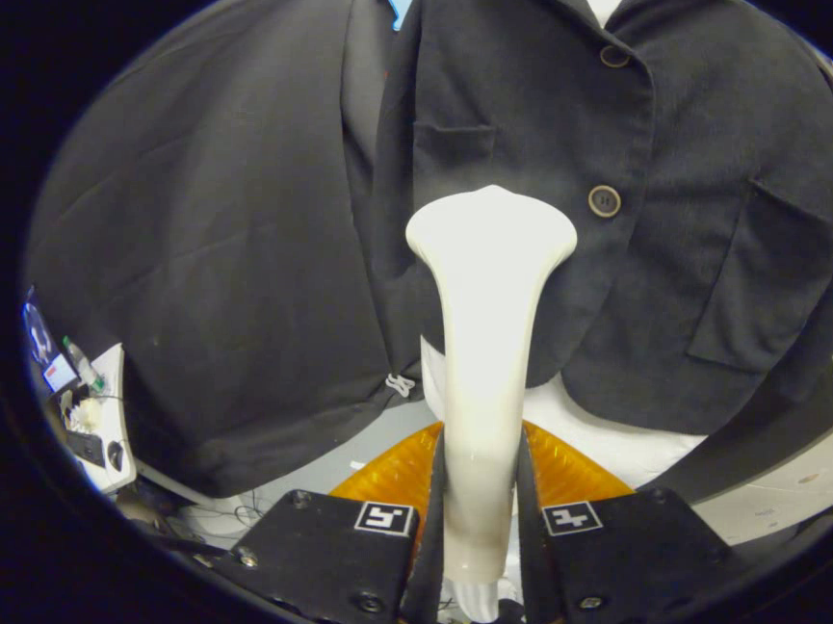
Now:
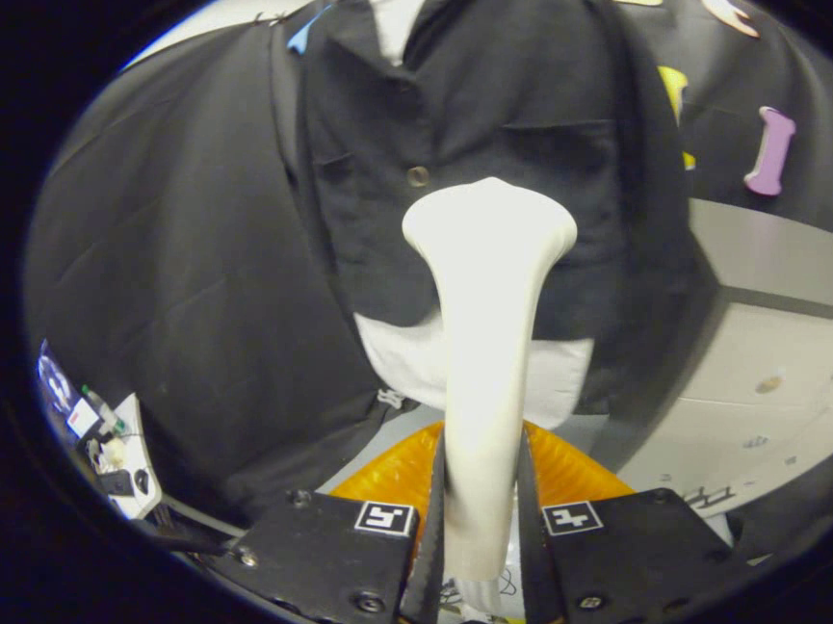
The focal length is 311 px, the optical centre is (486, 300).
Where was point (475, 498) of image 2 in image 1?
moved
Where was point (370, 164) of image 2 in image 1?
[522, 154]
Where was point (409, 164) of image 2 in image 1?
[593, 177]
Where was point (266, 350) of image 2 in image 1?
[277, 318]
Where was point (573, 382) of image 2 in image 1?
[665, 463]
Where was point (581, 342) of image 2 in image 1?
[699, 434]
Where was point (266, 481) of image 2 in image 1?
[246, 450]
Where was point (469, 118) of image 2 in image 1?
[706, 149]
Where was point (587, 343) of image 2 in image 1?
[703, 435]
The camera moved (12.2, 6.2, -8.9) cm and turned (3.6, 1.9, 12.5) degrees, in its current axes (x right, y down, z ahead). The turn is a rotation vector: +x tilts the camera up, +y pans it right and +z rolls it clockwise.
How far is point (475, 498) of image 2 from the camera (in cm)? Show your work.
Same point in image 1: it moved, so can't triangulate
Depth ≈ 10.1 cm
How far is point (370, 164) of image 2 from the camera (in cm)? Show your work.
Same point in image 1: (522, 154)
Lens distortion: too large to triangulate
Depth ≈ 28.9 cm
